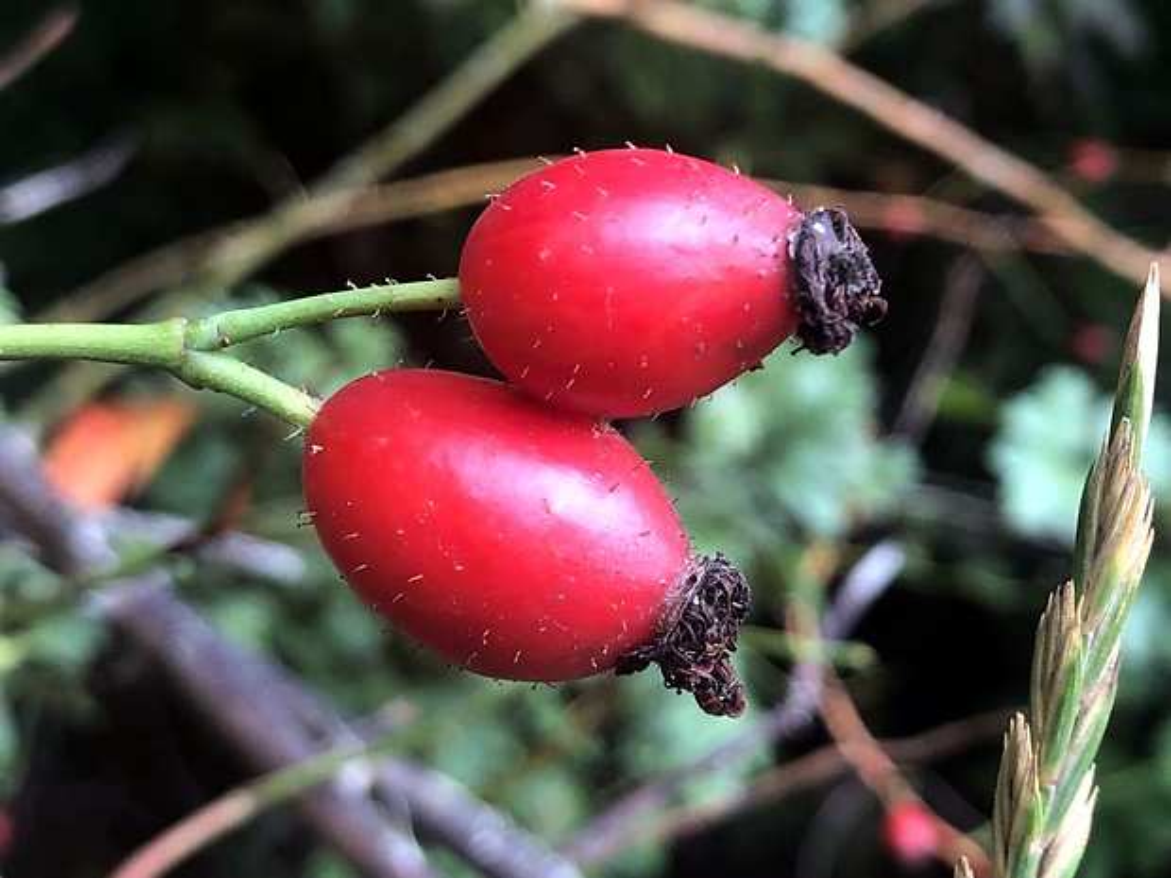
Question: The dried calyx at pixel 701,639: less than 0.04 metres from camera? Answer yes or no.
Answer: No

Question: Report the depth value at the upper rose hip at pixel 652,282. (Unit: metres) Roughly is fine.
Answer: The depth is 0.09 metres.

